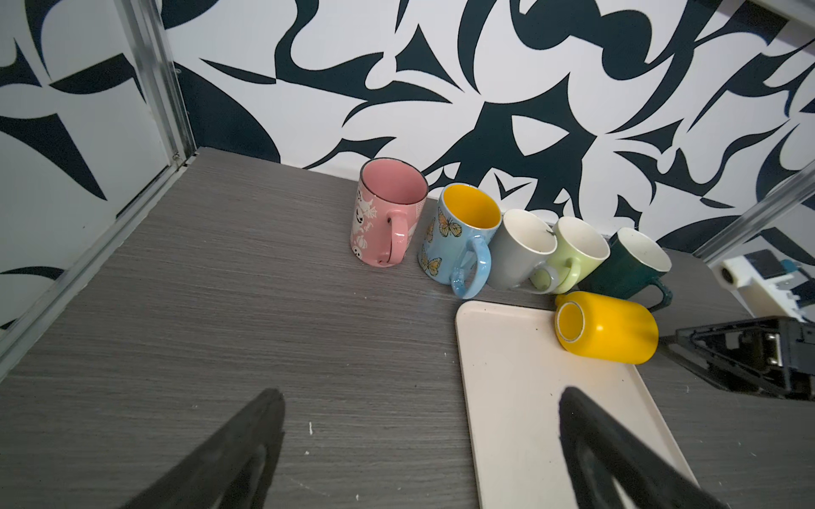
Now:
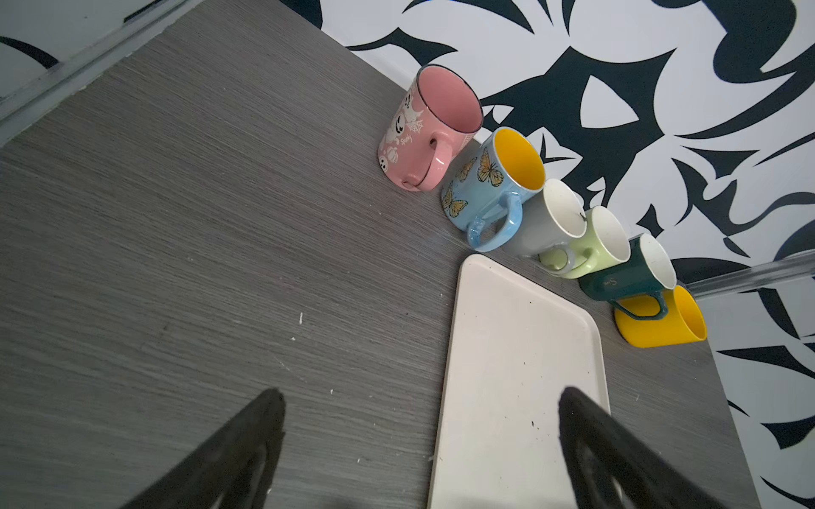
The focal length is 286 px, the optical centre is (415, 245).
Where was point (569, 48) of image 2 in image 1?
[485, 103]
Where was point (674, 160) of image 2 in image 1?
[617, 153]
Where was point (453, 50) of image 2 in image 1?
[392, 138]
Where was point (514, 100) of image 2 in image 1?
[458, 156]
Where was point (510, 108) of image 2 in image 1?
[457, 164]
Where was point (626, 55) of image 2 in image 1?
[533, 90]
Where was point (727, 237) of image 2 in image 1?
[702, 197]
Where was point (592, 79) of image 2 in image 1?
[515, 117]
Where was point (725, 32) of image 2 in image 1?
[601, 48]
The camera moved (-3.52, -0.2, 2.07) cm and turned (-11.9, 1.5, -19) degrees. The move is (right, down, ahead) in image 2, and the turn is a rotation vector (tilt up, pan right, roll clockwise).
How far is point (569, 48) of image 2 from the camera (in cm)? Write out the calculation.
In image 1: (485, 103)
Lens distortion: small, but non-square pixels can throw off triangulation
Depth ≈ 41.4 cm
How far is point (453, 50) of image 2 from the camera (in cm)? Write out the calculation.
In image 1: (392, 138)
Lens distortion: small, but non-square pixels can throw off triangulation
Depth ≈ 43.8 cm
